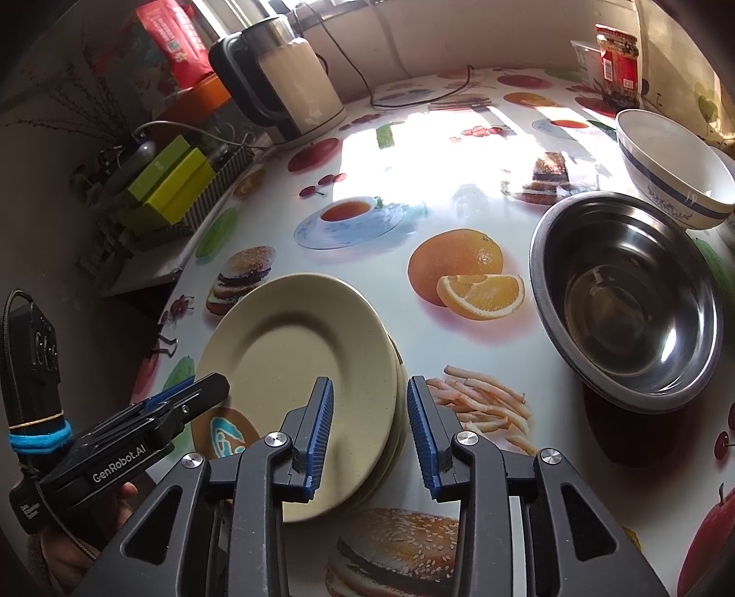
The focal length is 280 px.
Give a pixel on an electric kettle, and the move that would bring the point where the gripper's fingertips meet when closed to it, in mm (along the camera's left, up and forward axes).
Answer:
(285,78), offset (126, 392, 177)

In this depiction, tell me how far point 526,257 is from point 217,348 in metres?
0.222

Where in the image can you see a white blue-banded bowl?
(675, 170)

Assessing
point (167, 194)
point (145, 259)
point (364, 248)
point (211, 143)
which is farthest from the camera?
point (145, 259)

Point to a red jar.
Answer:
[618, 59]

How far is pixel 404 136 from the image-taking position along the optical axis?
294 mm

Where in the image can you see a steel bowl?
[629,294]

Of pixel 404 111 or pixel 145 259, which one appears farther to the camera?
pixel 145 259

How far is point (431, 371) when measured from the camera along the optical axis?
15.3cm

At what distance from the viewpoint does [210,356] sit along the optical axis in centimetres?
18.1

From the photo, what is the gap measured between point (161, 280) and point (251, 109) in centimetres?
32.6

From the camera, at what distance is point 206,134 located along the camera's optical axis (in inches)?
17.32

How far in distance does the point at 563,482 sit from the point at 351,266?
0.636ft

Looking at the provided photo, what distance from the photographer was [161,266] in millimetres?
414

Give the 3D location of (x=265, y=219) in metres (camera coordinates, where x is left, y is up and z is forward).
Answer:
(0.122, 0.111, 0.310)

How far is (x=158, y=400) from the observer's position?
0.515 ft

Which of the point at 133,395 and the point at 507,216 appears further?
the point at 133,395

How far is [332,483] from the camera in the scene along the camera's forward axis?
11.2 cm

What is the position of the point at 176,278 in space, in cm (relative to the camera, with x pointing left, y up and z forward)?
(30.8, 5.4, 37.7)

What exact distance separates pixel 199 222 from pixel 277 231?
24.3cm

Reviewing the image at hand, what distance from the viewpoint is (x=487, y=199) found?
19.8 centimetres
